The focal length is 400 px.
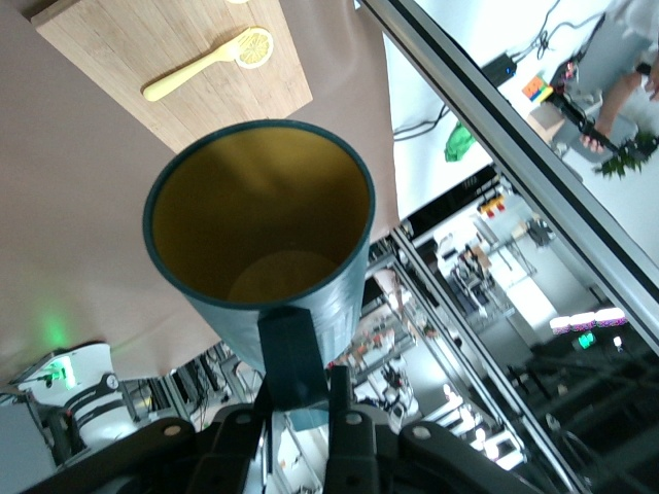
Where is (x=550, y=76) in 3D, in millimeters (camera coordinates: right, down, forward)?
(683, -549, 1241)

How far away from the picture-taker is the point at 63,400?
99.4cm

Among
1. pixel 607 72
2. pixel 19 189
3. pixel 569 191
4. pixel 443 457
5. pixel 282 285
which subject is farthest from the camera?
pixel 607 72

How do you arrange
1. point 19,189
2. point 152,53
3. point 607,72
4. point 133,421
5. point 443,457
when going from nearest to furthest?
point 443,457 < point 152,53 < point 19,189 < point 133,421 < point 607,72

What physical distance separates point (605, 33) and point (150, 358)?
5.851 ft

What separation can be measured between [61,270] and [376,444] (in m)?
0.810

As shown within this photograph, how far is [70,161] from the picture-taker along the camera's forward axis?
1.793 feet

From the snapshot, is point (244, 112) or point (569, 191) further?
point (244, 112)

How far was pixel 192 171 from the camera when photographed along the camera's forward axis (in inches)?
6.17

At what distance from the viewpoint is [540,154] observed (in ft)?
1.414

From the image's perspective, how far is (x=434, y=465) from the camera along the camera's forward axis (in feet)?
0.325

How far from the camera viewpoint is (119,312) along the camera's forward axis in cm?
100.1

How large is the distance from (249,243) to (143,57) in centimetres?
38.3

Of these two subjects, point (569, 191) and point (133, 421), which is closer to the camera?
point (569, 191)

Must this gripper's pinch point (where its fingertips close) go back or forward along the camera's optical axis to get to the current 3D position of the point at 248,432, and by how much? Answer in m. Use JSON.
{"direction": "back", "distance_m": 0.054}

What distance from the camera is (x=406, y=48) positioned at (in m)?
0.511

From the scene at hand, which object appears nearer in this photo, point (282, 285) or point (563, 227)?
point (282, 285)

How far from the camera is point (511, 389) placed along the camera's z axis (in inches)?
56.78

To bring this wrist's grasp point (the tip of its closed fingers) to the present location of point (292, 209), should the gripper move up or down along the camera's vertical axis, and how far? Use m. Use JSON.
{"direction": "up", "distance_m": 0.083}

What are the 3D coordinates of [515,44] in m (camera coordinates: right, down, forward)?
(0.442, -0.500, 0.957)

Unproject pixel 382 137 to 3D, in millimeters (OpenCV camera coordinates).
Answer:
(121, -277, 967)

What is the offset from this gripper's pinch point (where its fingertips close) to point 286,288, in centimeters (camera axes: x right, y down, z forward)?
(-1.4, -4.2, 5.2)

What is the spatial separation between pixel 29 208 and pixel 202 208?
0.564 metres

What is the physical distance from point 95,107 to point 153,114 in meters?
0.070

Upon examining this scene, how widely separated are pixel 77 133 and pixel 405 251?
66.58 inches

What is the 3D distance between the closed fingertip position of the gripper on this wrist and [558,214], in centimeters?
36.7

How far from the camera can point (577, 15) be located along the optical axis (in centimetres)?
100.4
